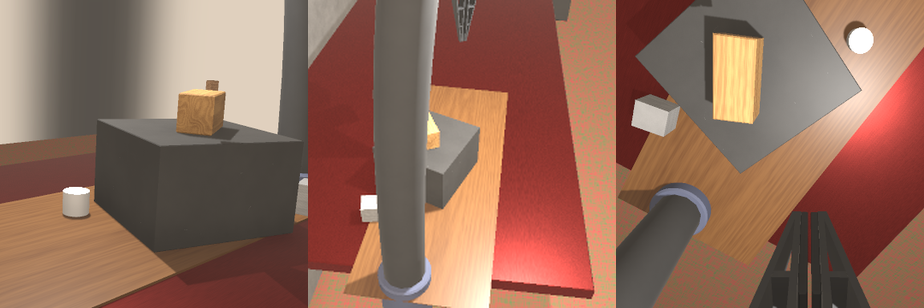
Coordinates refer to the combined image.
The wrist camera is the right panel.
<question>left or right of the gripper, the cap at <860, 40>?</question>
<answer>right</answer>
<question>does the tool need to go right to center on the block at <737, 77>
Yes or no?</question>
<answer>no</answer>
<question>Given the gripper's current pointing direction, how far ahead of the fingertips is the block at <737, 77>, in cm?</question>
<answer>17</answer>
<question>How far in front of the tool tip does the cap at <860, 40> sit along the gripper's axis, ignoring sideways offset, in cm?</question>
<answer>28</answer>
